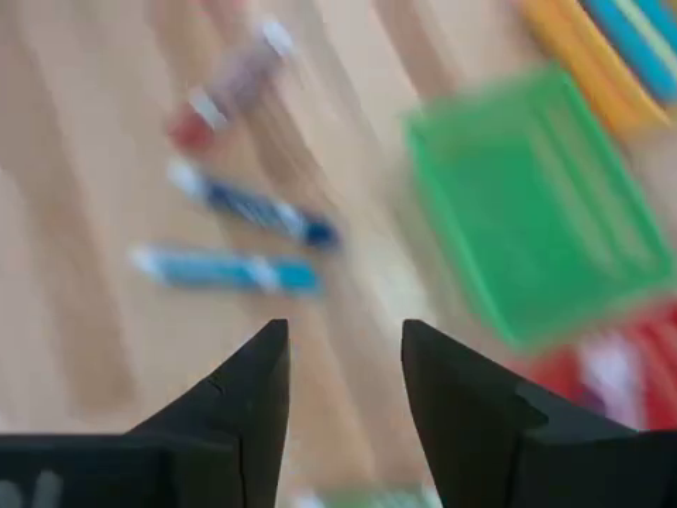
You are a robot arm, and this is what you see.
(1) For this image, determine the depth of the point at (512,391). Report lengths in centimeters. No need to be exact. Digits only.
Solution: 7
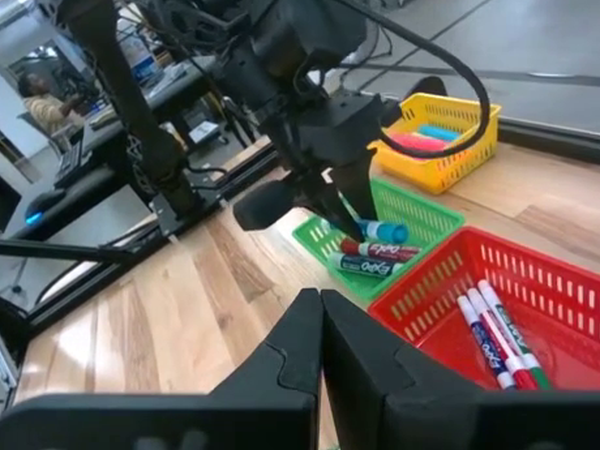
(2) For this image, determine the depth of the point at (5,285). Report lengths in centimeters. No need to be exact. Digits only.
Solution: 316
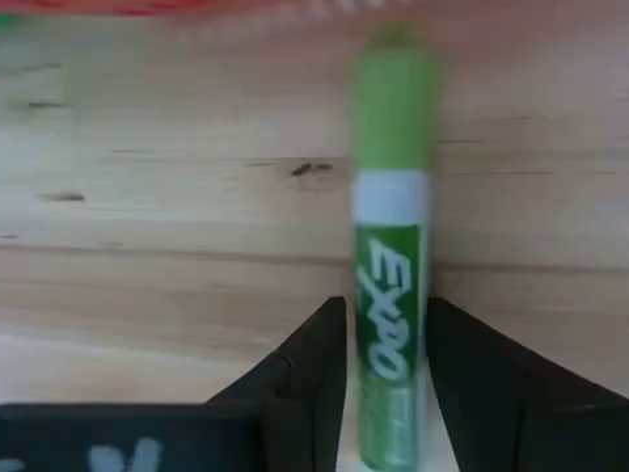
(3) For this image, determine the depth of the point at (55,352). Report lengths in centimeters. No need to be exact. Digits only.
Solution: 15
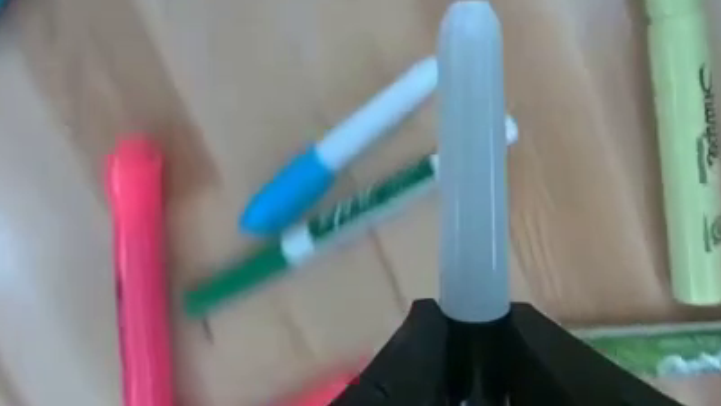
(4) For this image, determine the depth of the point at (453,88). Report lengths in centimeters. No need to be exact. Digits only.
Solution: 9
